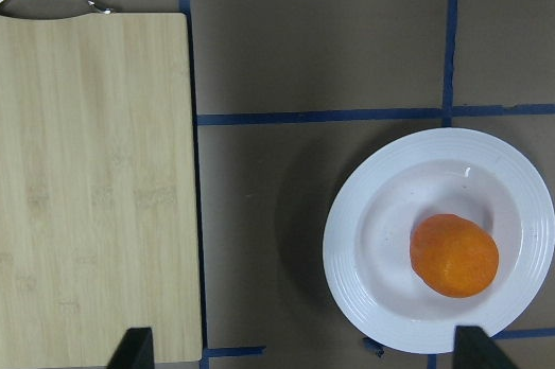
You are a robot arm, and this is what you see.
<question>What move in the plane normal to the approach direction makes the tool tip face the plate at [452, 171] head-on? (Unit: centimetres)</question>
<answer>right: 17cm and up: 2cm</answer>
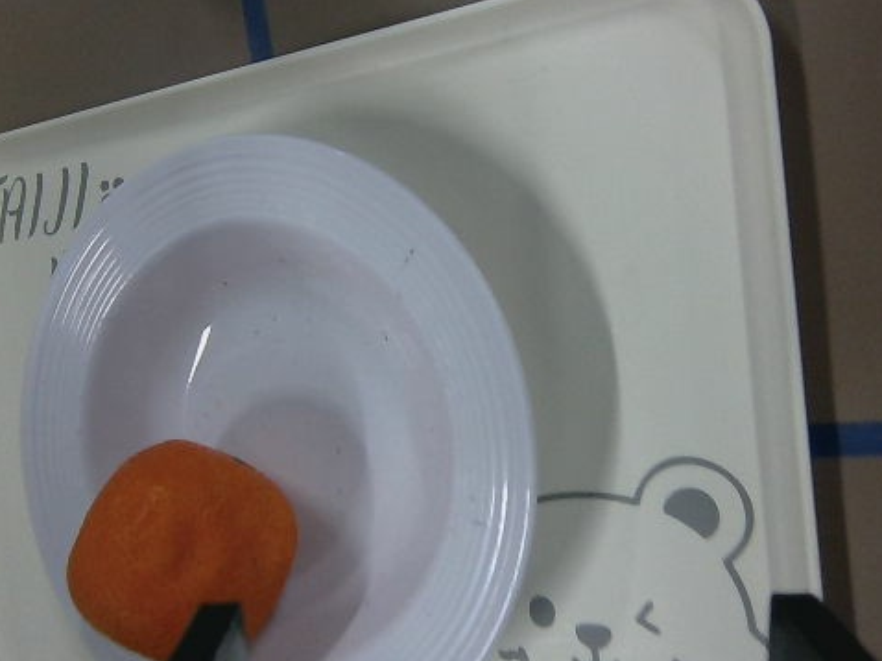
<question>What move in the plane normal to the approach direction makes the tool tip face the plate at [262, 301] head-on? (Unit: centimetres)</question>
<answer>left: 8cm and up: 4cm</answer>
